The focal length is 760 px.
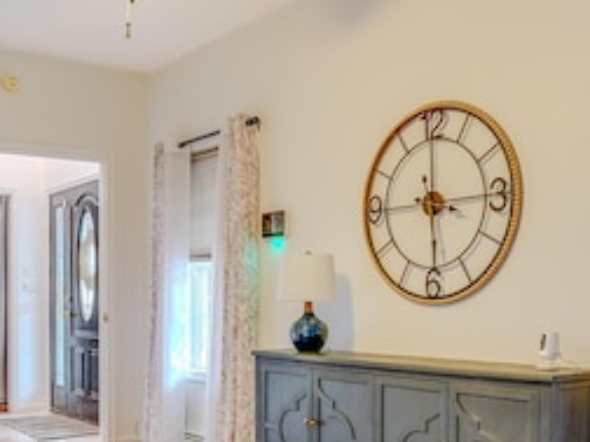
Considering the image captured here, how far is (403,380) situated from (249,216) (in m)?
1.80

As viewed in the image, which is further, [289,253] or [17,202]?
[17,202]

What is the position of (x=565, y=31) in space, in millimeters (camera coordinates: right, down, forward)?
(1098, -756, 3217)

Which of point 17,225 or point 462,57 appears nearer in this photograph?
point 462,57

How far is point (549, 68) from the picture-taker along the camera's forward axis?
10.7 feet

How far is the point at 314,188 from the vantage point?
437 cm

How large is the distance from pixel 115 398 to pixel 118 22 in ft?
8.84

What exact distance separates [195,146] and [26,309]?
3339 mm

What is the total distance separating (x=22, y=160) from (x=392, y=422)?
5.75 meters

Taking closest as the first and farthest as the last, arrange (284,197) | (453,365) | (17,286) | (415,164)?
(453,365) < (415,164) < (284,197) < (17,286)

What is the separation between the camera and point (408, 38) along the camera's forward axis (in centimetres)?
388

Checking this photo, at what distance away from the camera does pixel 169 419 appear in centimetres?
506

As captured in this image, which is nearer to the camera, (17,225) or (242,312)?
(242,312)

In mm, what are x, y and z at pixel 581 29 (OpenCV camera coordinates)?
(1143, -750, 3158)

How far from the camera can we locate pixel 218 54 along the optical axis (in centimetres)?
519

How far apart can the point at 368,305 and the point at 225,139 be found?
5.05 feet

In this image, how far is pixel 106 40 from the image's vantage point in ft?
17.0

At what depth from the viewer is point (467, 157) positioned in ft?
11.6

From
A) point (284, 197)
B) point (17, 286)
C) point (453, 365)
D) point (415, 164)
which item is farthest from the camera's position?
point (17, 286)

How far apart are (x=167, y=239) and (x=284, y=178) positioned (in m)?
1.12

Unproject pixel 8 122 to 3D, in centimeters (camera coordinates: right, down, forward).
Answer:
(-199, -66, 531)

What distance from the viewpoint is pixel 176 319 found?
17.0 ft

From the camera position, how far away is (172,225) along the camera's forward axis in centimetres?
526
